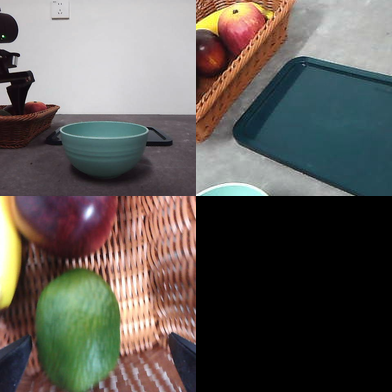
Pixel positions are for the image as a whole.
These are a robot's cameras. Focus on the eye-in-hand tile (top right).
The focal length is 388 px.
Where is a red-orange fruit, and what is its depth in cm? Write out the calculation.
Location: (241, 22)
Endpoints: (223, 42), (255, 5)
Size in pixels = √((255 − 223)² + (42 − 5)²) = 49 px
Actual size ≈ 6.7 cm
Depth = focal length × actual size ÷ size in pixels = 388 × 6.7 ÷ 49 = 53.1 cm
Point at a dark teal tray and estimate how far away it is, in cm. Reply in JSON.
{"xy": [365, 133], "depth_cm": 44.1}
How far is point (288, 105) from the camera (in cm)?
50.4
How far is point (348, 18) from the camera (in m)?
0.586
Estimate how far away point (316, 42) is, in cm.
57.3
